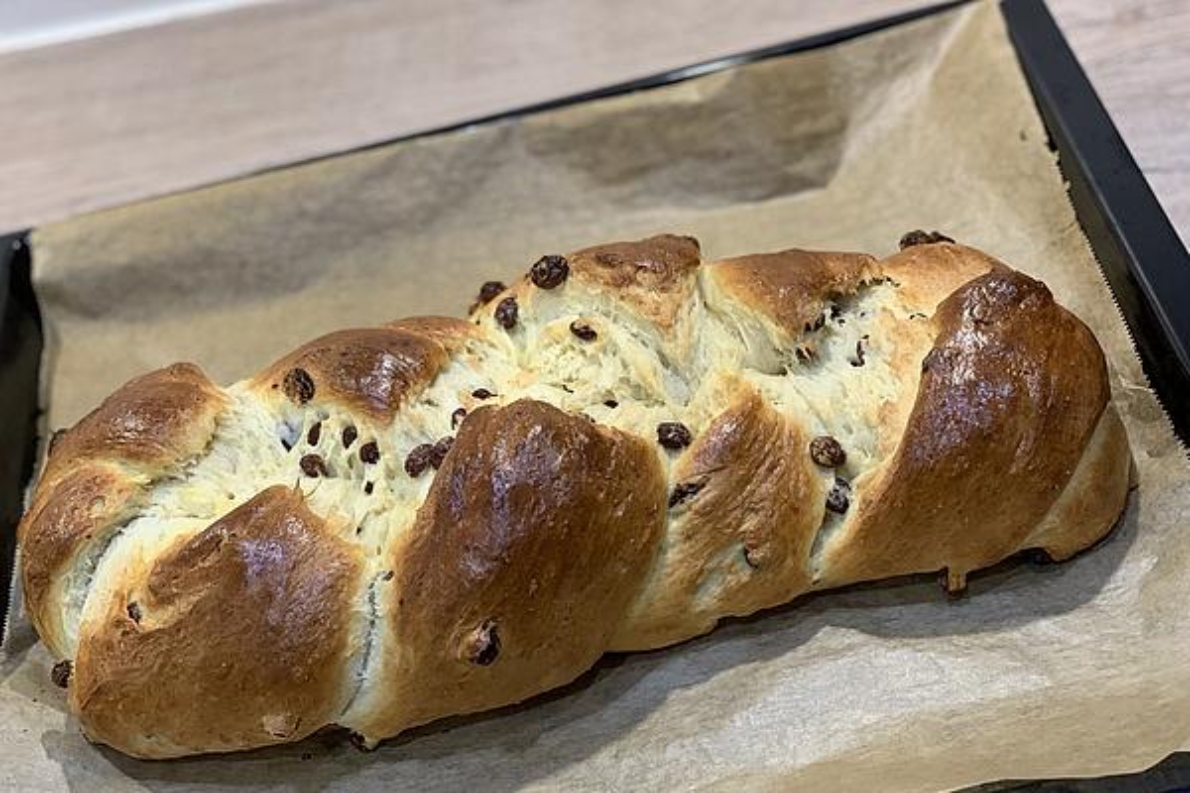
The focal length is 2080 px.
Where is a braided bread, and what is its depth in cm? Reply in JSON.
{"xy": [552, 486], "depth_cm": 64.0}
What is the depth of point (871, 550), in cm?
66.7
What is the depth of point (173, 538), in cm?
65.9
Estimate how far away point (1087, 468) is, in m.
0.673
